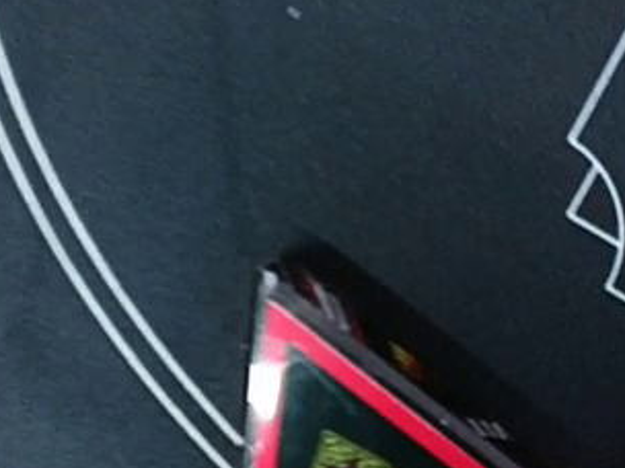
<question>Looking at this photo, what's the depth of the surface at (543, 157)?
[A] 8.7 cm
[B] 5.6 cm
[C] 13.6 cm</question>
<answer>A</answer>
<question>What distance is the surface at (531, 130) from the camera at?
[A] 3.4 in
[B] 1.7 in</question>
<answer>A</answer>
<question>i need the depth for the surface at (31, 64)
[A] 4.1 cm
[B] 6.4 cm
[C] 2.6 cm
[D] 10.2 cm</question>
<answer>D</answer>
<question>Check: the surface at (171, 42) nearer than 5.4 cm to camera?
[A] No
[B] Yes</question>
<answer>A</answer>
